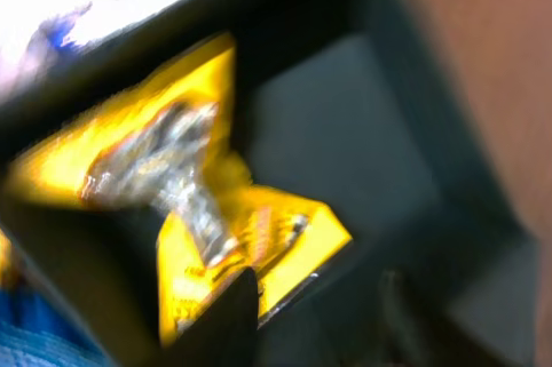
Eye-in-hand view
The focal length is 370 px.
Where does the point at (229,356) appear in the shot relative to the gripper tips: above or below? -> In the shot, the point at (229,356) is below the gripper tips.
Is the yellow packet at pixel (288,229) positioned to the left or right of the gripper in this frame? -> Looks like left.
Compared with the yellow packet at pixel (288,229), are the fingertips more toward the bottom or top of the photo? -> The fingertips are closer to the bottom edge than the yellow packet at pixel (288,229).
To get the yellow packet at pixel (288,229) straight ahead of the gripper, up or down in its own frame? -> Shift down.
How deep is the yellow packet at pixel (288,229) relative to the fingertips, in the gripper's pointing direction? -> Approximately 97 mm.
